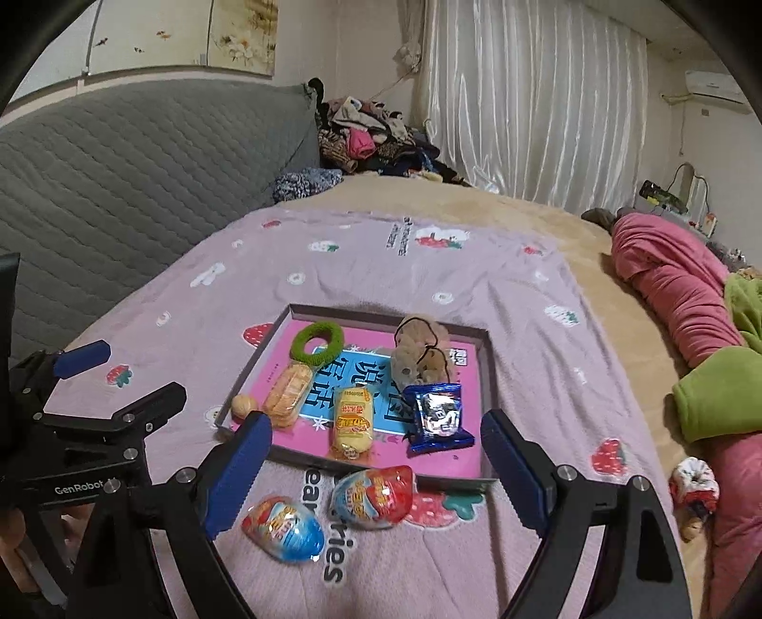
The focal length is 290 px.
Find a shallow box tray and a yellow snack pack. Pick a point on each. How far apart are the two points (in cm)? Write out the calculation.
Shallow box tray: at (489, 372), depth ≈ 36.2 cm
Yellow snack pack: at (352, 419), depth ≈ 29.2 cm
Difference in the image plane ≈ 17.6 cm
Depth difference = 36.2 - 29.2 = 7.0 cm
Distance = √(difference in the image plane² + depth difference²) = √(17.6² + 7.0²) = 18.9 cm
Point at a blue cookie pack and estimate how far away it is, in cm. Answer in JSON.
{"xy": [438, 419], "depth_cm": 29.5}
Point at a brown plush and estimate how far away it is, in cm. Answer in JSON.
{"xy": [422, 355], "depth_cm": 34.1}
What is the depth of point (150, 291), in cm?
49.6
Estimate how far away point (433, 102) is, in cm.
179.4
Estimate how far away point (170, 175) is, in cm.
59.0
